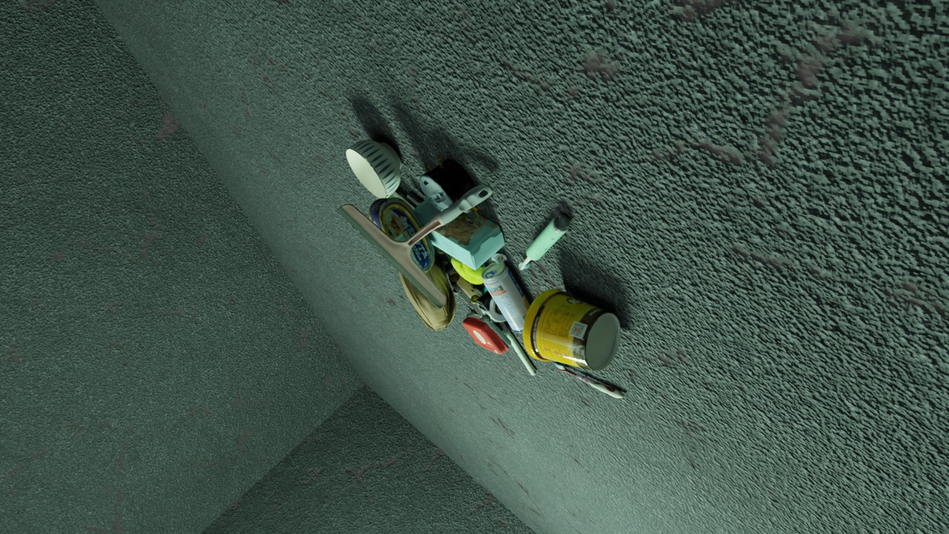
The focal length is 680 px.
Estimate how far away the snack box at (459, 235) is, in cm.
119.4
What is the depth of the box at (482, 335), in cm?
147.3
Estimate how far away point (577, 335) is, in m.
1.009
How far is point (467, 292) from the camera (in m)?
1.401
